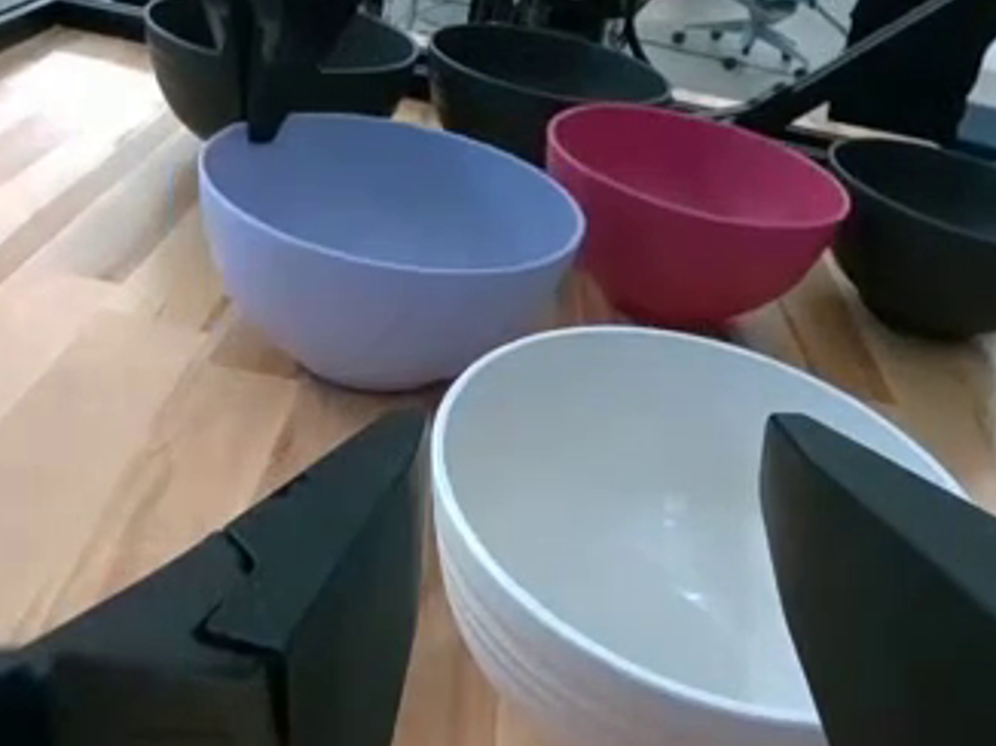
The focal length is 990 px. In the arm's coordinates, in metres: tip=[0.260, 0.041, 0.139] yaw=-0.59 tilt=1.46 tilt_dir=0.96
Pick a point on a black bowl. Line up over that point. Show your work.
Black bowl: pixel (966, 249)
Where the gripper would land: below the image
Error right in the image ≈ 0.222 m
Error up in the image ≈ 0.346 m
Image right, in the arm's axes = (cos(yaw), sin(yaw)) = (cos(-0.59), sin(-0.59)) = (0.831, -0.556)
Image up, in the arm's axes = (-sin(yaw), cos(yaw)) = (0.556, 0.831)
Move = error right × image right + error up × image up = 0.222 × (0.831, -0.556) + 0.346 × (0.556, 0.831) = (0.377, 0.164) m
Target = tip + move = (0.260, 0.041) + (0.377, 0.164) = (0.637, 0.205) m
Distance to move = √(0.377² + 0.164²) = 0.411 m
Already lined up (within 0.02 m)? 0.411 ≥ 0.02, so no
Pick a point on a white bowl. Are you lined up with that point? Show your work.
White bowl: pixel (600, 539)
Where the gripper would land: below the image
Error right in the image ≈ 0.040 m
Error up in the image ≈ 0.161 m
Image right, in the arm's axes = (cos(yaw), sin(yaw)) = (cos(-0.59), sin(-0.59)) = (0.831, -0.556)
Image up, in the arm's axes = (-sin(yaw), cos(yaw)) = (0.556, 0.831)
Move = error right × image right + error up × image up = 0.040 × (0.831, -0.556) + 0.161 × (0.556, 0.831) = (0.123, 0.112) m
Target = tip + move = (0.260, 0.041) + (0.123, 0.112) = (0.383, 0.153) m
Distance to move = √(0.123² + 0.112²) = 0.166 m
Lined up (within 0.02 m)? 0.166 ≥ 0.02, so no
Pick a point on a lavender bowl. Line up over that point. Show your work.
Lavender bowl: pixel (398, 236)
Where the gripper would land: below the image
Error right in the image ≈ -0.046 m
Error up in the image ≈ 0.326 m
Image right, in the arm's axes = (cos(yaw), sin(yaw)) = (cos(-0.59), sin(-0.59)) = (0.831, -0.556)
Image up, in the arm's axes = (-sin(yaw), cos(yaw)) = (0.556, 0.831)
Move = error right × image right + error up × image up = -0.046 × (0.831, -0.556) + 0.326 × (0.556, 0.831) = (0.143, 0.296) m
Target = tip + move = (0.260, 0.041) + (0.143, 0.296) = (0.403, 0.337) m
Distance to move = √(0.143² + 0.296²) = 0.329 m
Already lined up (within 0.02 m)? 0.329 ≥ 0.02, so no
